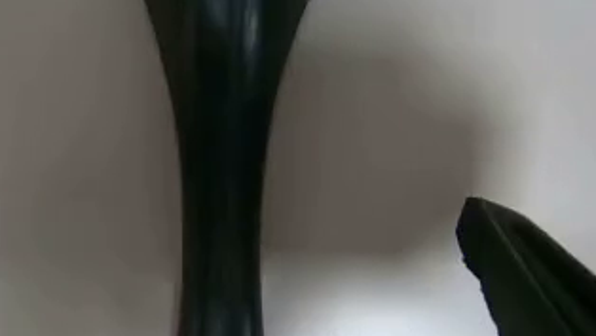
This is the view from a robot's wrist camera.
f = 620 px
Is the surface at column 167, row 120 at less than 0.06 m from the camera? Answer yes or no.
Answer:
No
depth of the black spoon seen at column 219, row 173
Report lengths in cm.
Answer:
~12.8 cm
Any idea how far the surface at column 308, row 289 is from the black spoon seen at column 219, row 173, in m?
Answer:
~0.043 m
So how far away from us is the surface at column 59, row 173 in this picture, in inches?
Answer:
~5.6 in
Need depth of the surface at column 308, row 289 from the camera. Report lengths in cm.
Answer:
~15.3 cm
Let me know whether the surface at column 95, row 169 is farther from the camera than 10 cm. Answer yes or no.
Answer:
Yes
